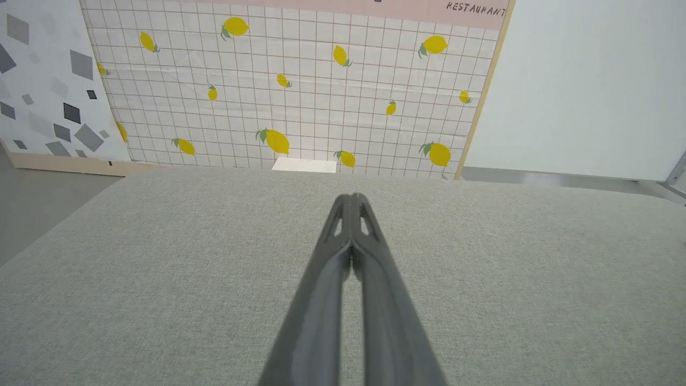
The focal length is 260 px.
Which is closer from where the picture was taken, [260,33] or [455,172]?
[260,33]

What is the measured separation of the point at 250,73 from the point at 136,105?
41.3 cm

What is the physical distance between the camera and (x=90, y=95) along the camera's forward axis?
0.826m

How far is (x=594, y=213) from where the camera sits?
391 mm

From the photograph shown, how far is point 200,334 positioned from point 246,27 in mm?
795

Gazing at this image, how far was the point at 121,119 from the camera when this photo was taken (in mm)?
874

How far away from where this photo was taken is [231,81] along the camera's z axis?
81.1cm

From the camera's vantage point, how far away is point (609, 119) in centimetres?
101.7

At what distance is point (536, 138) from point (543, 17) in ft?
1.472

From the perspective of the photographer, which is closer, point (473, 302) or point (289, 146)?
point (473, 302)

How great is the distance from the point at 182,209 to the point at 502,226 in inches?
16.41

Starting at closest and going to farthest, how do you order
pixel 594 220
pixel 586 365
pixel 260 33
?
pixel 586 365 < pixel 594 220 < pixel 260 33

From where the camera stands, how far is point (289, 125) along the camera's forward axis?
34.91 inches

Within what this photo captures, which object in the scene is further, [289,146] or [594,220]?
[289,146]

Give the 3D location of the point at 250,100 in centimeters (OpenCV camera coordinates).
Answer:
(-29.8, -27.1, 84.3)

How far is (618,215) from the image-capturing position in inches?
15.51

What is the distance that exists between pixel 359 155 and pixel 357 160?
2.1 centimetres

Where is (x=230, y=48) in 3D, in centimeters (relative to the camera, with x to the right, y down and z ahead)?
(-33.2, -40.2, 76.3)

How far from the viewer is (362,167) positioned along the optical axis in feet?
3.182

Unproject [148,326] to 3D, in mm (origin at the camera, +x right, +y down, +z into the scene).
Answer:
(-157, 116, 204)

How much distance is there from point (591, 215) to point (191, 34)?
3.341ft

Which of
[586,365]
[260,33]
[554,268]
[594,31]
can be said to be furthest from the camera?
[594,31]

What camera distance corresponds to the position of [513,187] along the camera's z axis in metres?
0.457
